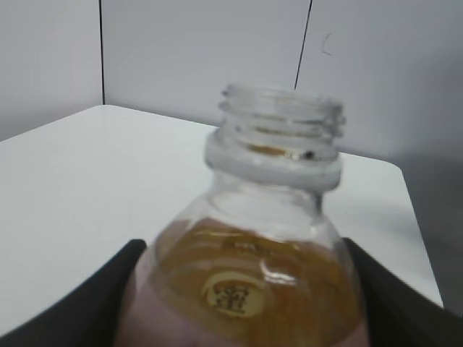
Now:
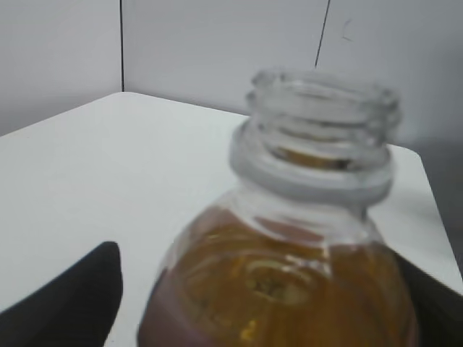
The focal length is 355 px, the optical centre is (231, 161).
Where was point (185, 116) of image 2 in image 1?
[166, 130]
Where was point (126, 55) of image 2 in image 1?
[107, 68]
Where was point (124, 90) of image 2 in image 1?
[105, 102]
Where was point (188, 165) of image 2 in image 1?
[166, 180]
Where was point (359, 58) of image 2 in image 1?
[339, 73]
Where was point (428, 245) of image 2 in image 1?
[408, 262]
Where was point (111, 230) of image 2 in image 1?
[80, 251]
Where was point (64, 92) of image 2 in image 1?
[42, 105]
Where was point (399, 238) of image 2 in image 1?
[379, 256]
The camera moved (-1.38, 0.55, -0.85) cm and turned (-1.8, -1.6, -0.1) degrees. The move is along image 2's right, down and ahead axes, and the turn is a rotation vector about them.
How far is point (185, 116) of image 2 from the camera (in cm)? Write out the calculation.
Match in image 1: (166, 130)
Lens distortion: small
With the camera's turn undone = (166, 130) rotated by (1.8, 1.6, 0.1) degrees = (176, 119)
Shift in x = 176 - 185 = -9 px, too small to triangulate
Depth ~ 62.7 cm
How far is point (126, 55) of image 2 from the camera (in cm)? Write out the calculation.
Match in image 1: (107, 68)
Lens distortion: small
With the camera's turn undone = (107, 68) rotated by (1.8, 1.6, 0.1) degrees = (117, 57)
Shift in x = 117 - 126 = -9 px, too small to triangulate
Depth ~ 71.5 cm
